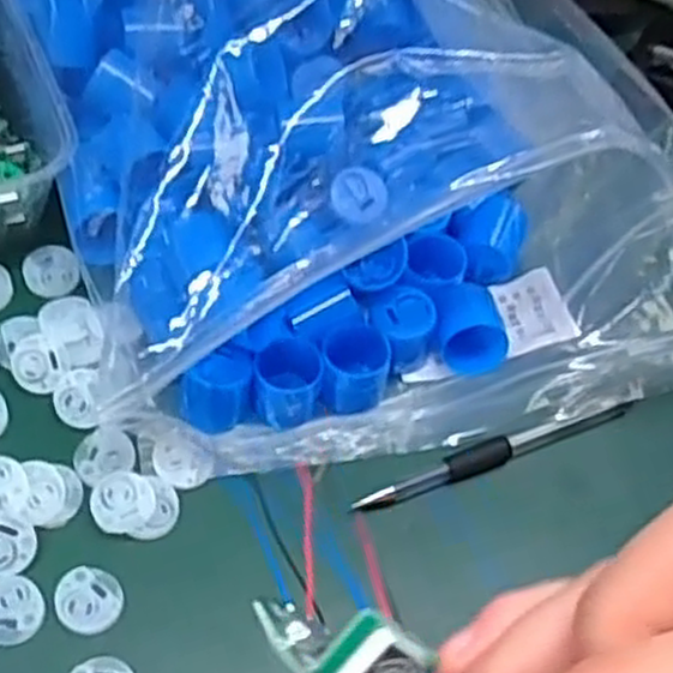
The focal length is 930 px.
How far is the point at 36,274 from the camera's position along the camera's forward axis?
436 mm

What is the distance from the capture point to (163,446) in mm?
392

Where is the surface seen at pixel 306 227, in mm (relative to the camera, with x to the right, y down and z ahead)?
(-15, -51, 444)

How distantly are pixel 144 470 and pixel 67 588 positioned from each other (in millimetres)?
60

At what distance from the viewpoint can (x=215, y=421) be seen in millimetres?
397

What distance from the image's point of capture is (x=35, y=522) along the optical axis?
36.3cm

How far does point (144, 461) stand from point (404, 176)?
0.186 meters

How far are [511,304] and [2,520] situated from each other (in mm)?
253

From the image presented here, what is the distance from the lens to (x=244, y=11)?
509 millimetres

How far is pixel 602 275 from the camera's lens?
41.8 centimetres

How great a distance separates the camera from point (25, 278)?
1.425 feet

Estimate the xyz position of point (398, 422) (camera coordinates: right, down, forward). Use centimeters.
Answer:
(2.7, 3.9, 41.5)

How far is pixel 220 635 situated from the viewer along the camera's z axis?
970 mm

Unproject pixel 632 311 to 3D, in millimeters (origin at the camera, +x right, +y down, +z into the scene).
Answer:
(129, -10, 428)

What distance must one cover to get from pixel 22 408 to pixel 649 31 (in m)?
0.404

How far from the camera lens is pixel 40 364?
40.3 cm

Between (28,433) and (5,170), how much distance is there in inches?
4.82

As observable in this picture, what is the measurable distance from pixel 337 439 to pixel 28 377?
0.140m
